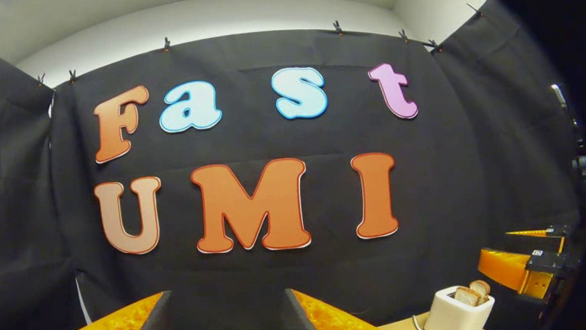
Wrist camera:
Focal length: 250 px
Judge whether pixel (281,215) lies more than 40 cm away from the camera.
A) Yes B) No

A

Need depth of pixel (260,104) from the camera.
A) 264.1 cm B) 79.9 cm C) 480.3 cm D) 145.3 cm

B

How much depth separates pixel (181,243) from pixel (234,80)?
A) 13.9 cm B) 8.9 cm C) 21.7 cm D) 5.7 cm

A

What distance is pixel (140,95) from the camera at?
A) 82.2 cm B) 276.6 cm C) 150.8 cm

A

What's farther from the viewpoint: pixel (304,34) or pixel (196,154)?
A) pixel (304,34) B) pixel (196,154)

A

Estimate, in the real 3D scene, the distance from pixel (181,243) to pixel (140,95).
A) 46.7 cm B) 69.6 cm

B

